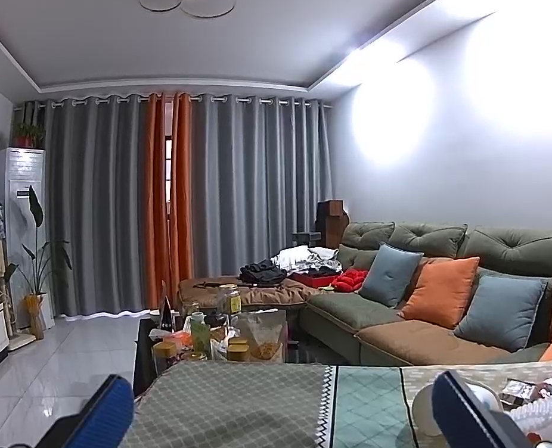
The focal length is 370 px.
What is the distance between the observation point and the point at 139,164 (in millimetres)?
3415

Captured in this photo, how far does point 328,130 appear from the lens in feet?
13.272

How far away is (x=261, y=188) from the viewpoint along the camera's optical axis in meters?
3.762

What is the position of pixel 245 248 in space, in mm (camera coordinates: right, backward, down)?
(-310, -3707, 247)

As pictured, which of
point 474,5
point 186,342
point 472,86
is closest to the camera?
point 186,342

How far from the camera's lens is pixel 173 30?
237.6 centimetres

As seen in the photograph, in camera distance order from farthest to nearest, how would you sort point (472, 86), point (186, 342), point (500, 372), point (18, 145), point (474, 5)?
point (18, 145) > point (472, 86) > point (474, 5) > point (186, 342) > point (500, 372)

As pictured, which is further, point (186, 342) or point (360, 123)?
point (360, 123)

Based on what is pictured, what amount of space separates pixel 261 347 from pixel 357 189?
8.596ft

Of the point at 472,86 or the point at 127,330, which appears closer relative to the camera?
the point at 472,86

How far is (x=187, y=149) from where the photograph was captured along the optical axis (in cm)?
352.9

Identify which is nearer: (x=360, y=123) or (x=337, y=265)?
(x=337, y=265)

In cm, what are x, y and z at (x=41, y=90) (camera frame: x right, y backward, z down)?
(-225.0, -286.8, -136.5)

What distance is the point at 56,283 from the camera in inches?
119.90

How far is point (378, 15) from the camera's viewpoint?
2.231 meters

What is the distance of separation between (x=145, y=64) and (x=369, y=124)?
2.109 metres

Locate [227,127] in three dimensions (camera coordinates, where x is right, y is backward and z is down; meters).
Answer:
(-0.497, -3.676, -1.002)

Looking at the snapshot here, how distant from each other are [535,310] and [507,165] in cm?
96.6

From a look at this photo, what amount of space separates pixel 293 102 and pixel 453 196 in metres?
2.171

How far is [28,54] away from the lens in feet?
7.259

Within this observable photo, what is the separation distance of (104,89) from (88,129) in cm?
42.9

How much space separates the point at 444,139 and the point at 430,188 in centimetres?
38.2

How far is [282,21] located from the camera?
2389mm
